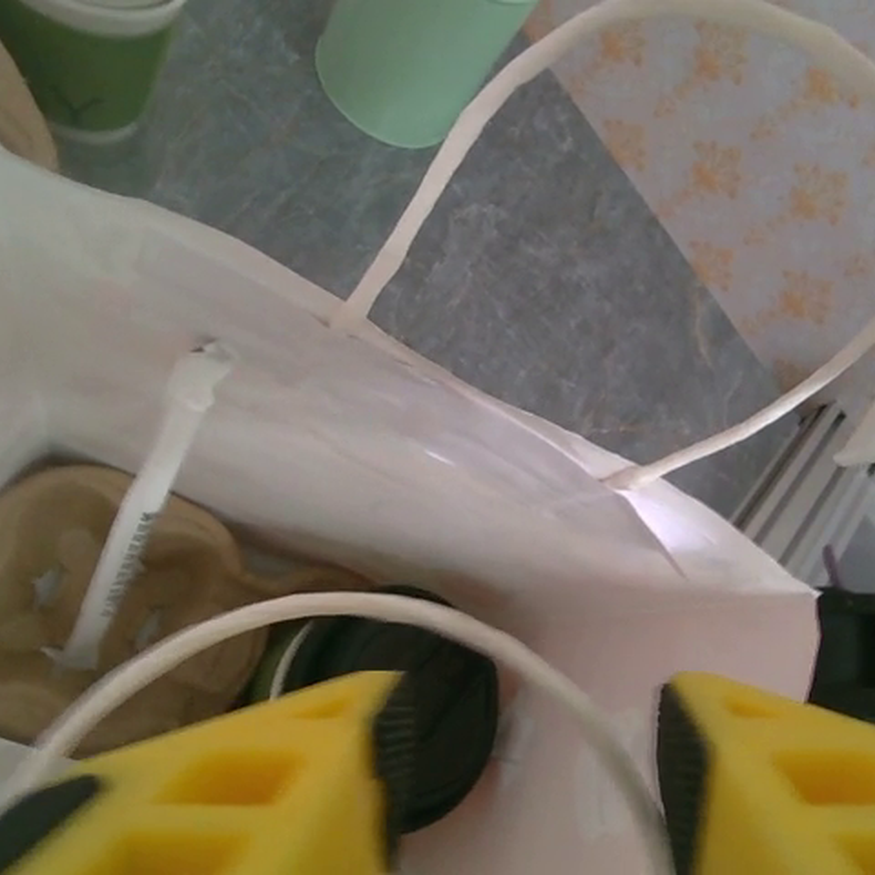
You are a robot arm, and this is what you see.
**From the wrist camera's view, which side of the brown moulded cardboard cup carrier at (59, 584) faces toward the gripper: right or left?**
right

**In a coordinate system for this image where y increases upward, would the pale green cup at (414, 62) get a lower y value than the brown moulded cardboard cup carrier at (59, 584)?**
no

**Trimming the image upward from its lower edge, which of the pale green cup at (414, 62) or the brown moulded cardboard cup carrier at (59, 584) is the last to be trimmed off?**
the pale green cup

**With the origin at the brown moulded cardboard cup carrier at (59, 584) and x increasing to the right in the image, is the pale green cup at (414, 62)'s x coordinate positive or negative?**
positive

